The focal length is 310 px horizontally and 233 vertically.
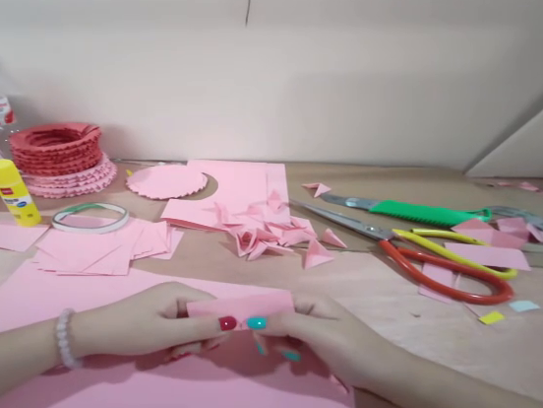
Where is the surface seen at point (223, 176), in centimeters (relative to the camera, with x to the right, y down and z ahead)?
(-7.6, -5.7, 48.9)

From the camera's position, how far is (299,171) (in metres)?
0.531

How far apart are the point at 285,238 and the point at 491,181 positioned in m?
0.403

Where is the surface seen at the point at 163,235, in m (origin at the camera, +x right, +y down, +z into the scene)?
(-0.128, 0.050, 0.351)

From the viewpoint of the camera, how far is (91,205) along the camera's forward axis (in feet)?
1.244

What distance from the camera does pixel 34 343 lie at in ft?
0.557

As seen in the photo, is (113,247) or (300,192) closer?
(113,247)

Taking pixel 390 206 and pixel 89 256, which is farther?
pixel 390 206

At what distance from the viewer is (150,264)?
0.312 metres

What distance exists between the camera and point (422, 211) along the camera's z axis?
1.468 feet

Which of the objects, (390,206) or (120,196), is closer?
(120,196)

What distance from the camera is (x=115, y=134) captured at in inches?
18.49

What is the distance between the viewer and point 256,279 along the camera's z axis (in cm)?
32.5

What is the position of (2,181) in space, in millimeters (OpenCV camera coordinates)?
(-290, -33, 271)

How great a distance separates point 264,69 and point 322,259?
0.350 m

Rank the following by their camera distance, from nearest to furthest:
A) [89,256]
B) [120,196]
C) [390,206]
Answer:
[89,256] < [120,196] < [390,206]

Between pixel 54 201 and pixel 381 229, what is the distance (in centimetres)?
42.7

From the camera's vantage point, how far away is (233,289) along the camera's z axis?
24.6 centimetres

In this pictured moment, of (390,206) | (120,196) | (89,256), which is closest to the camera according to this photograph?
(89,256)

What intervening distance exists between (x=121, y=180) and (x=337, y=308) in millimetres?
377

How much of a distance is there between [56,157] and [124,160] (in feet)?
0.494

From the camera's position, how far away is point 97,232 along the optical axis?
334 mm

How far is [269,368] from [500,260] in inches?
11.76
